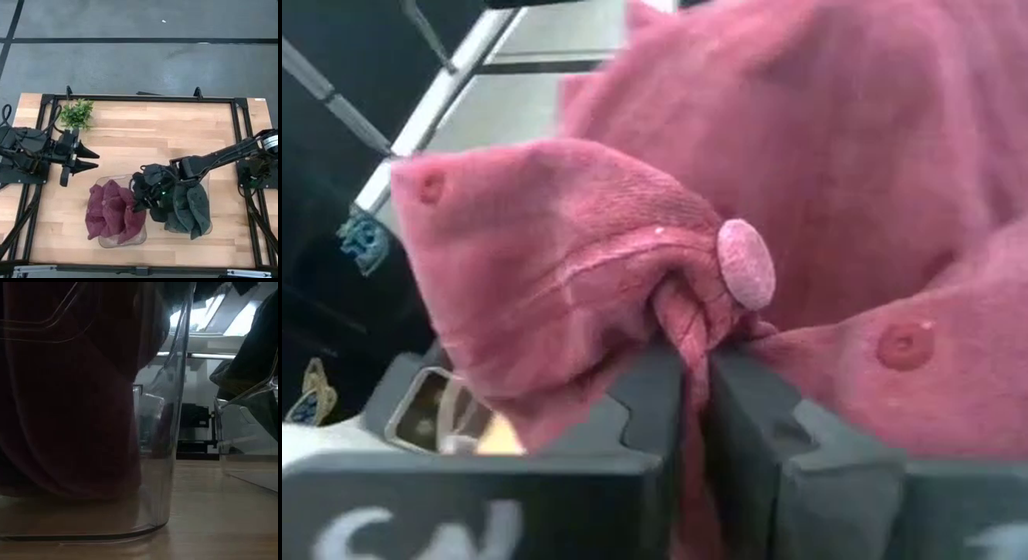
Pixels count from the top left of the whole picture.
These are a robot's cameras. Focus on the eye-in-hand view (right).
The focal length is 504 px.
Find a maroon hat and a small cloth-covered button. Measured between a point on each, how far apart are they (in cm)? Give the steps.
Maroon hat: pixel (607, 296), depth ~ 10.6 cm
Small cloth-covered button: pixel (746, 263), depth ~ 10.1 cm
Difference across the image ~ 2.9 cm
Depth difference = 10.6 - 10.1 = 0.5 cm
Total distance = sqrt(difference across the image**2 + depth difference**2) = sqrt(2.9**2 + 0.5**2) = 2.9 cm
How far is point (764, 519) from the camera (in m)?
0.068
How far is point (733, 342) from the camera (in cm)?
10.0
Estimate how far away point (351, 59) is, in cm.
200.4
